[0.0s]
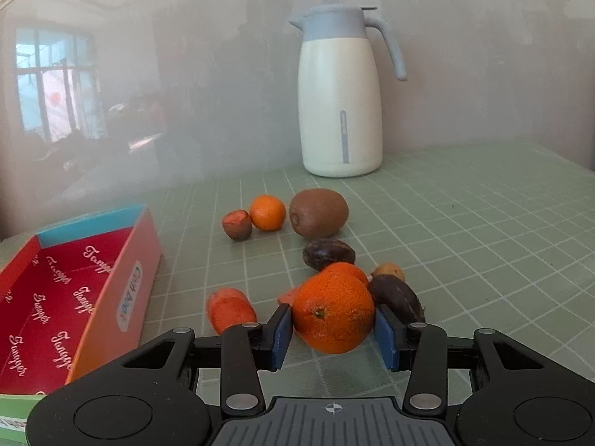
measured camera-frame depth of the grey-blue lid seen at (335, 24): 36.9cm.
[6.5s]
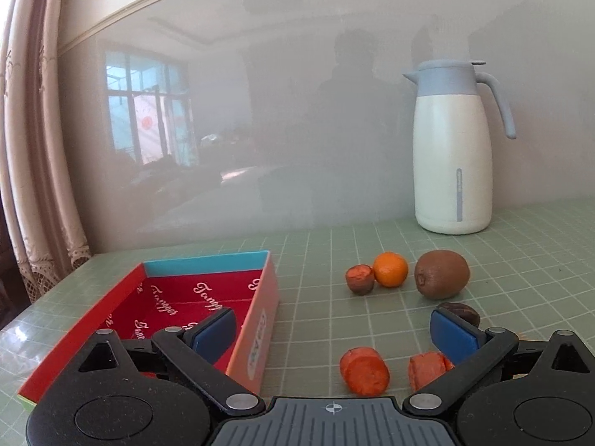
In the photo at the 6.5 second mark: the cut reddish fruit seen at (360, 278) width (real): 3.0cm.
